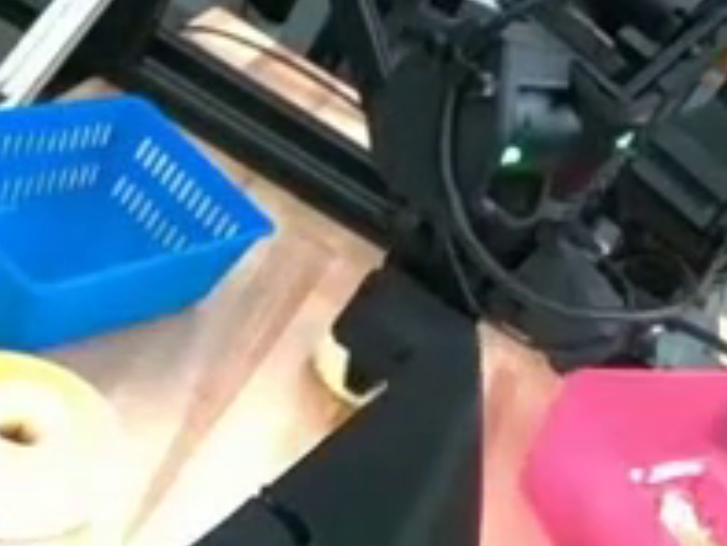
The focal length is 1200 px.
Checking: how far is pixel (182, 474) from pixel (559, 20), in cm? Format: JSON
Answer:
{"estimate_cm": 25.3}
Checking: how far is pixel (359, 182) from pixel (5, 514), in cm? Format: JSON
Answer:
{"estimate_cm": 37.1}
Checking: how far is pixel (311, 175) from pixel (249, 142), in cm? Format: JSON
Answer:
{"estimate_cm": 4.4}
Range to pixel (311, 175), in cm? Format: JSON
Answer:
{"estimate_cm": 76.9}
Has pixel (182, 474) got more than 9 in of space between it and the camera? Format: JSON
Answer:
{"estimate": true}
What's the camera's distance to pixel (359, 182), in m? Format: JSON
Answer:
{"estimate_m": 0.790}
